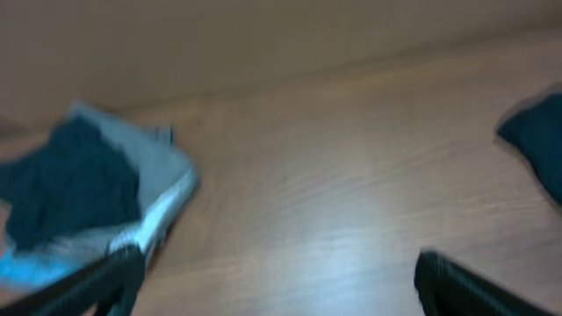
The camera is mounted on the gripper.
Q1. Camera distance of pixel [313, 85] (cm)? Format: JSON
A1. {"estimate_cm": 66.6}

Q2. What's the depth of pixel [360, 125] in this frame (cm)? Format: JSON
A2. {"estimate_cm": 59.8}

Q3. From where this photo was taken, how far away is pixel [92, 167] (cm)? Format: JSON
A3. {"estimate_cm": 44.2}

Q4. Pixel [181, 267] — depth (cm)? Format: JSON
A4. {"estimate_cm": 46.9}

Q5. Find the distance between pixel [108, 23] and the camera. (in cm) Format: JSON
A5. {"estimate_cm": 47.4}

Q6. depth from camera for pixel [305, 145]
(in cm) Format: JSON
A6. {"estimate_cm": 58.1}

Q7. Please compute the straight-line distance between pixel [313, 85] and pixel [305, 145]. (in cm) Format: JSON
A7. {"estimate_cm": 16.9}

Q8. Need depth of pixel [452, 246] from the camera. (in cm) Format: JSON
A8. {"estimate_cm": 46.0}

